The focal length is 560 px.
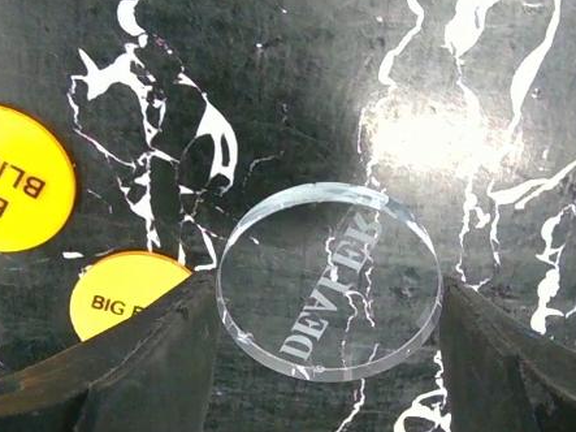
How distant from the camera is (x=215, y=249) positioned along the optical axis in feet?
0.661

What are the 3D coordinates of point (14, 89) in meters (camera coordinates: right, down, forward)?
(-0.082, -0.038, 0.176)

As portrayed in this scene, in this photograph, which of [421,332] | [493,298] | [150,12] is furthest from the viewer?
[493,298]

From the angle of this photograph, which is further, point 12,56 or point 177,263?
point 177,263

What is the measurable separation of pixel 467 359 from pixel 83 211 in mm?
138

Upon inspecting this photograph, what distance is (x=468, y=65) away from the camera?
18.0 centimetres

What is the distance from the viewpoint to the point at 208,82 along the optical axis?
17.8cm

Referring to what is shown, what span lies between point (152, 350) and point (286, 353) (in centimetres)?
6.0

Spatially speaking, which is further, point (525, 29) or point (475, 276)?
point (475, 276)

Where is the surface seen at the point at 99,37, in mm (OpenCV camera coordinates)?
(-55, -53, 171)

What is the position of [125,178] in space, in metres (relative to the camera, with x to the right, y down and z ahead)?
(-0.053, -0.012, 0.189)

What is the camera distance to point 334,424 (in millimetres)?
239

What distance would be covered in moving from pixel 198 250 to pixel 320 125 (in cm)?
6.2

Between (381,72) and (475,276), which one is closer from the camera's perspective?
(381,72)

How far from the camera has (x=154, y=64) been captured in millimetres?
175

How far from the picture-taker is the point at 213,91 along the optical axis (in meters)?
0.179

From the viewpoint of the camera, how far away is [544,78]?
18.2 centimetres

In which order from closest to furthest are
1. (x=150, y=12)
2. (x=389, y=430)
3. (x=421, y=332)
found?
(x=421, y=332), (x=150, y=12), (x=389, y=430)

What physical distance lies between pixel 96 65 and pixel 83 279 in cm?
7.3

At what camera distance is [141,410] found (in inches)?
3.33

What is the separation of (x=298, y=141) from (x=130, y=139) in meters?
0.054

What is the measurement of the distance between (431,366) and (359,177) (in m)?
0.091

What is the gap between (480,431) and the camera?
0.095 m
